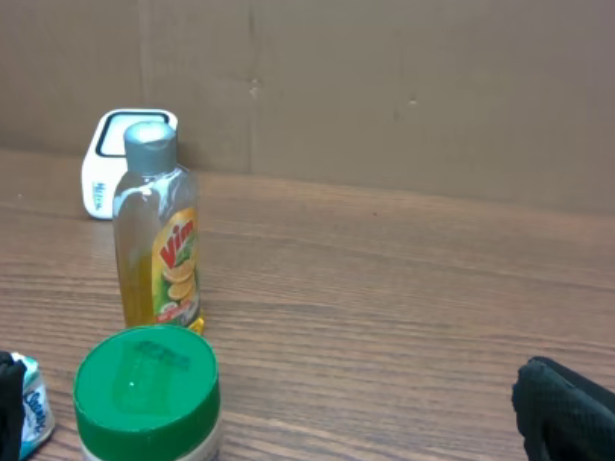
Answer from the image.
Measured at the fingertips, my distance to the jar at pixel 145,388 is 6in.
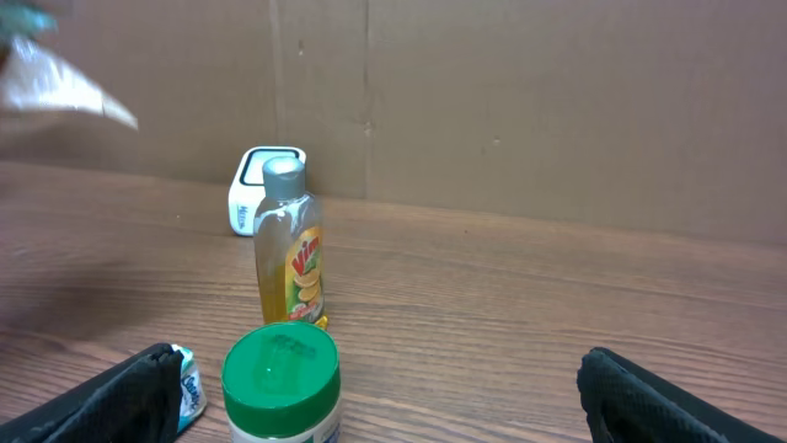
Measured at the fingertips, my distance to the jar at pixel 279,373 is 6in.
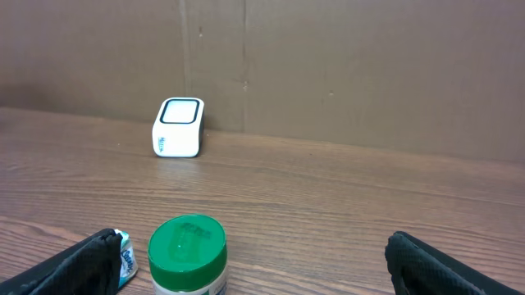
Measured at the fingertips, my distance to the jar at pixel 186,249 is 6in.
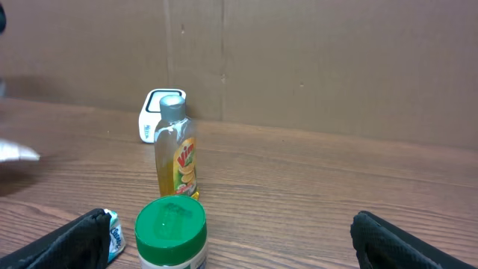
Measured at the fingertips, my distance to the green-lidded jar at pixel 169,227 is 6in.
